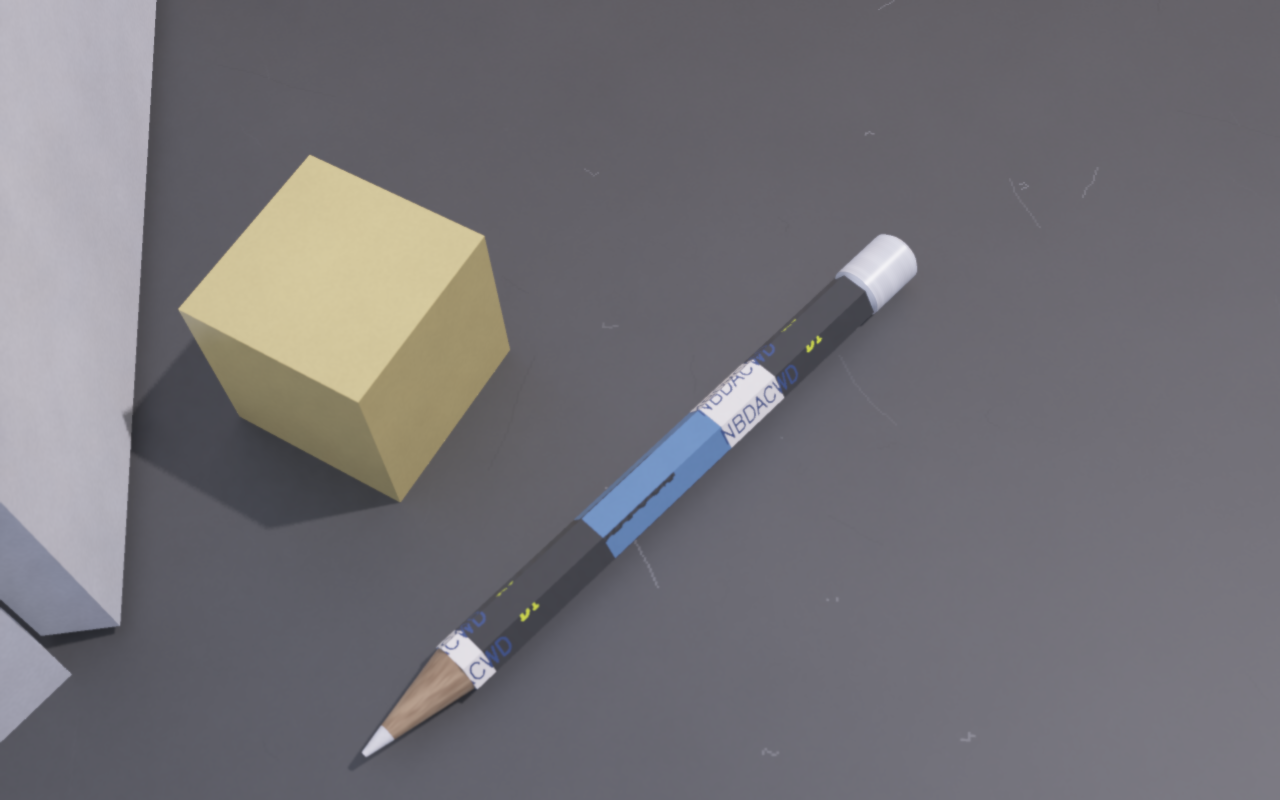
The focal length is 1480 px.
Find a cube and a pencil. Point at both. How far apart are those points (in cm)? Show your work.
Cube: at (352, 325), depth ≈ 25.1 cm
Pencil: at (650, 486), depth ≈ 26.5 cm
Gap in the image plane ≈ 5.8 cm
Depth gap = 26.5 - 25.1 = 1.4 cm
Total distance = √(gap in the image plane² + depth gap²) = √(5.8² + 1.4²) = 6.0 cm
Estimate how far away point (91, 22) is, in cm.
29.0
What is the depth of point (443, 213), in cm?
30.9
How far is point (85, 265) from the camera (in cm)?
26.9
